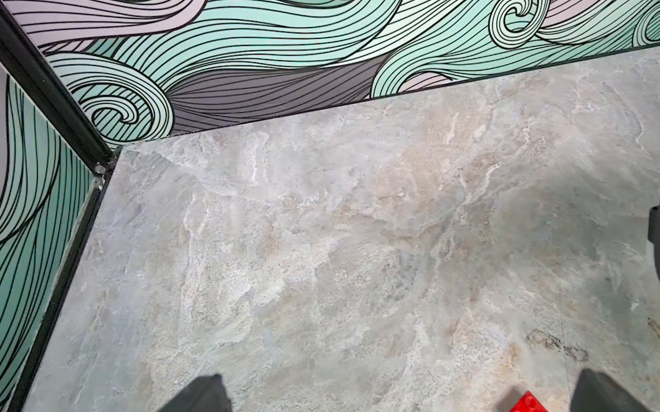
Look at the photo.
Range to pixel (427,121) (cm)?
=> 55.1 cm.
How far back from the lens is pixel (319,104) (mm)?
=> 652 mm.
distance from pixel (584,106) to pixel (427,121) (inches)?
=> 10.1 in.
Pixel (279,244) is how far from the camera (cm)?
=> 45.5 cm.
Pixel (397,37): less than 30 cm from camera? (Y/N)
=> N.
